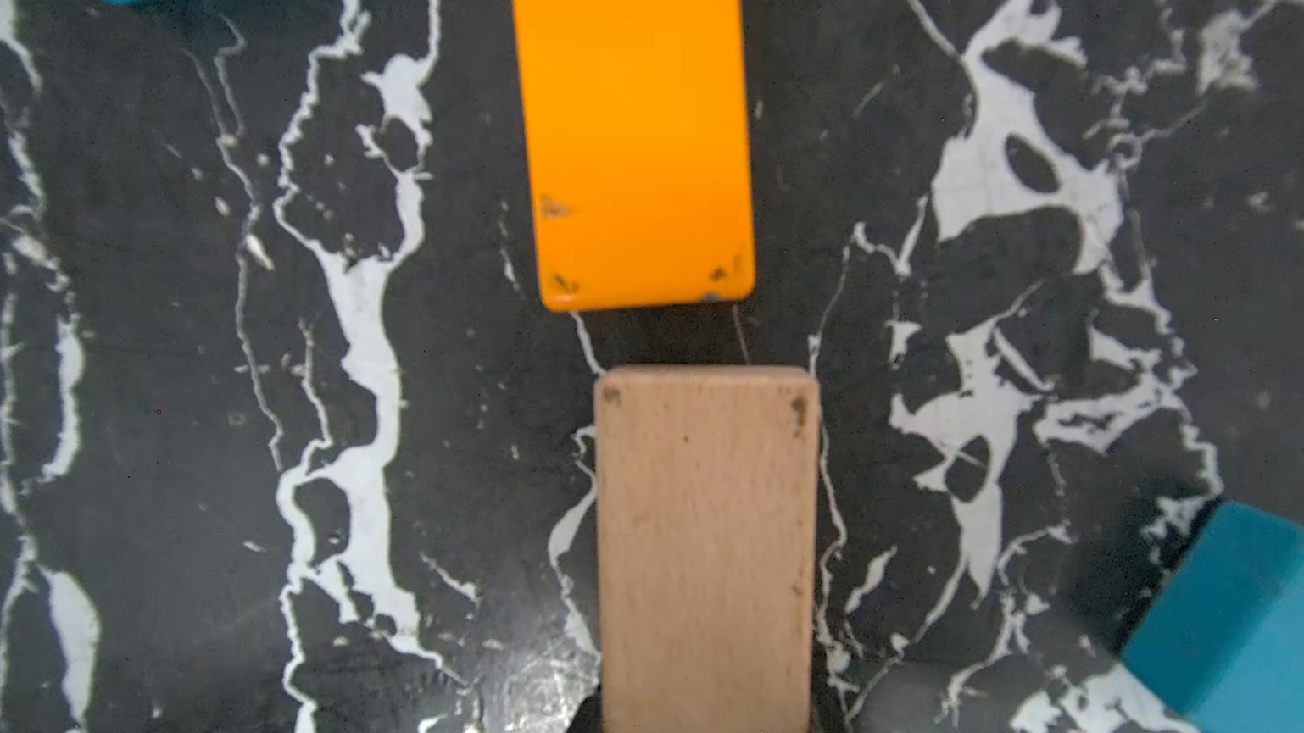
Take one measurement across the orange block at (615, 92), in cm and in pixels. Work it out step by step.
Physical span ≈ 2.7 cm
Edges: (522, 98), (745, 86)
Span in the image = √((745 − 522)² + (98 − 86)²) = 223 px
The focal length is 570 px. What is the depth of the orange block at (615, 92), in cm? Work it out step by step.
Depth = focal length × physical span / span in the image = 570 × 2.7 / 223 = 6.9 cm
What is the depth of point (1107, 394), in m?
0.085
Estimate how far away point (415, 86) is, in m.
0.083
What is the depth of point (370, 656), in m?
0.097
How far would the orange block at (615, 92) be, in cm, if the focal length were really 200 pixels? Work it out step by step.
Depth = focal length × physical span / span in the image = 200 × 2.7 / 223 = 2.4 cm
